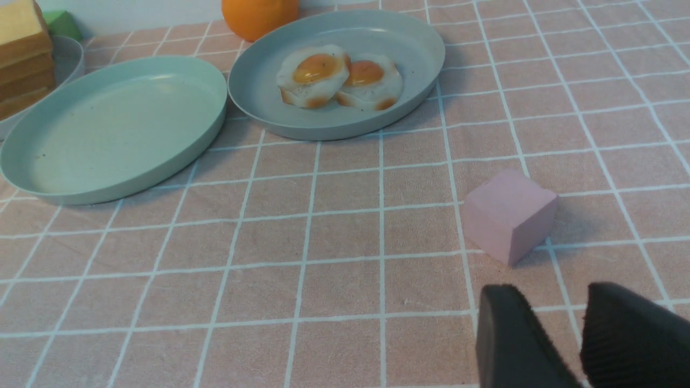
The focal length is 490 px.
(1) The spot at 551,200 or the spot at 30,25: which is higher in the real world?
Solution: the spot at 30,25
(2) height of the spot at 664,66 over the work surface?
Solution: around 0.000m
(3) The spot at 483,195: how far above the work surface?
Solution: around 0.035m
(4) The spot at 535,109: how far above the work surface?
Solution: around 0.000m
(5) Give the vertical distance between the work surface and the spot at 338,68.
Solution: around 0.016m
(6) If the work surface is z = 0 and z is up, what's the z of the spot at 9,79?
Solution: around 0.037m
